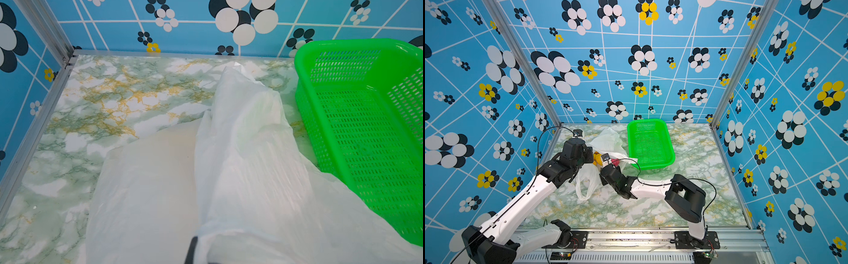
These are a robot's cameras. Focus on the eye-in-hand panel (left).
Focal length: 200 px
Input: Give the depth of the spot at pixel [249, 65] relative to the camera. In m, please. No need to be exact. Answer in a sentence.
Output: The scene depth at the spot at pixel [249, 65] is 0.51 m.
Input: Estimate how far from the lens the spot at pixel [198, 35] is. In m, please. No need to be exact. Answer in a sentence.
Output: As far as I can tell, the spot at pixel [198, 35] is 0.51 m from the camera.
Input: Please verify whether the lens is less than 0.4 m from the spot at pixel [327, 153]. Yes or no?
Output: yes
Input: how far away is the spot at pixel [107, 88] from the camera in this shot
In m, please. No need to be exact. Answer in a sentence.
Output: As far as I can tell, the spot at pixel [107, 88] is 0.45 m from the camera.
